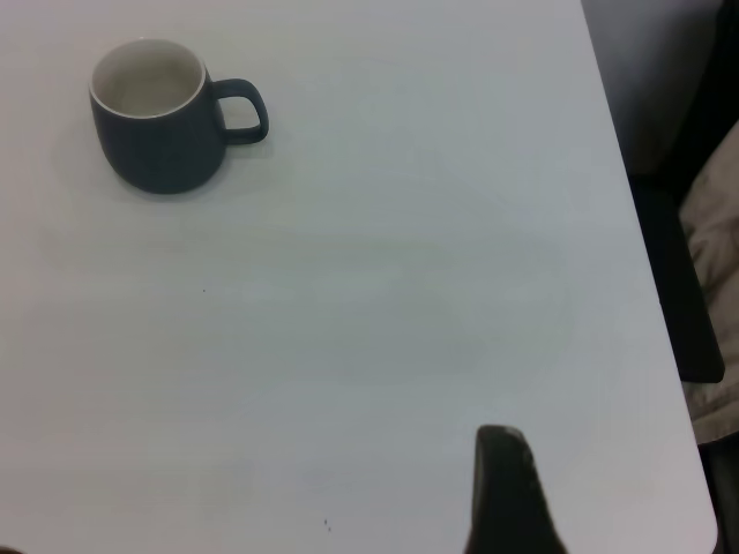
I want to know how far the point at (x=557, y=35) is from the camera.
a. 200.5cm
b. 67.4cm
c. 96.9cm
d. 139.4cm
b.
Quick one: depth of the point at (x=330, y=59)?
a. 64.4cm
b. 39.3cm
a.
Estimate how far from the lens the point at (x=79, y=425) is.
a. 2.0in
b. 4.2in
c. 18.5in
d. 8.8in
c.
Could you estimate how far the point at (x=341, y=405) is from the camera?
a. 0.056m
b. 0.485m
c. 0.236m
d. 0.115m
b.
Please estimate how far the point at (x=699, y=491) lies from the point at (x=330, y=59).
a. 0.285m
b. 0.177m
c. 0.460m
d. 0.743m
c.
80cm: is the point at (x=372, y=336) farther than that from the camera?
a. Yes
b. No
b.
